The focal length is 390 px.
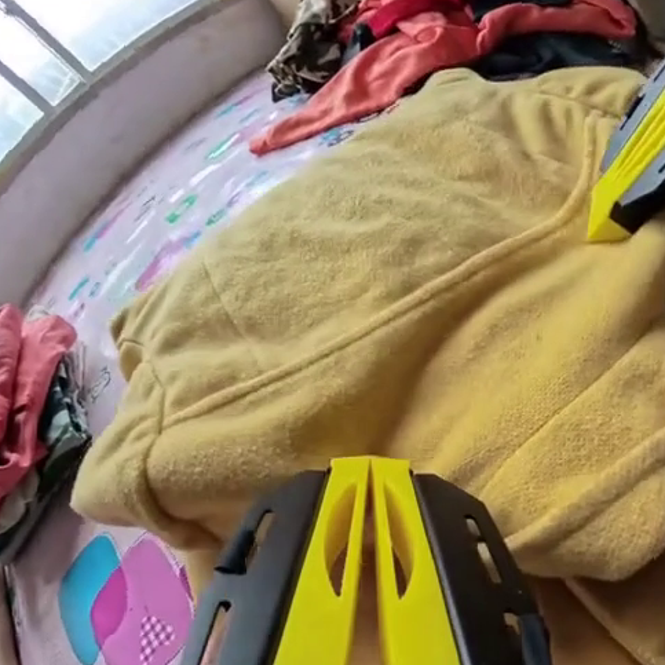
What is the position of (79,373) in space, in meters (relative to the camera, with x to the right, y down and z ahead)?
(-0.410, 0.039, 0.561)

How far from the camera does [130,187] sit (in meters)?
1.393

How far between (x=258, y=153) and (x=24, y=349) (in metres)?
0.548

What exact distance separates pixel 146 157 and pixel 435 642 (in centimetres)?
202.8

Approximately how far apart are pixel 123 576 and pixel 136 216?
96.9 centimetres

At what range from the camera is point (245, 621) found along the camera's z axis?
58mm

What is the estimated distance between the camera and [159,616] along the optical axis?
0.235 metres

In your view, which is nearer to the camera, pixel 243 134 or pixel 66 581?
pixel 66 581

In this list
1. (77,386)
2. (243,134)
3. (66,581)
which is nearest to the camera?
(66,581)

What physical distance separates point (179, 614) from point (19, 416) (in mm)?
333

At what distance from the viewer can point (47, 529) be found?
0.391 meters

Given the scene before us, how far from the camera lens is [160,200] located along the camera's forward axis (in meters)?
0.966

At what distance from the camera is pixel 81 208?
1564mm

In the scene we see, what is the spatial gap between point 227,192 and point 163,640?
0.698 meters

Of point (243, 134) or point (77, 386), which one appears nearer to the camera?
point (77, 386)

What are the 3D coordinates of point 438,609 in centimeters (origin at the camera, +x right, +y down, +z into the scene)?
(2.1, 5.3, 6.1)

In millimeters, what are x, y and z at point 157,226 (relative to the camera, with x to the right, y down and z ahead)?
(-377, -252, 824)

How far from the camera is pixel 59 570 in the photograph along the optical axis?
13.08 inches

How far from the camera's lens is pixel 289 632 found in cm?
5.6

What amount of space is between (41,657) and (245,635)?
49.4 cm

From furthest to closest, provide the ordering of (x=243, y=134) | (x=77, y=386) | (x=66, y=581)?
(x=243, y=134) → (x=77, y=386) → (x=66, y=581)

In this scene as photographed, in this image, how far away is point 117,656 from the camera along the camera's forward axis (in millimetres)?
226
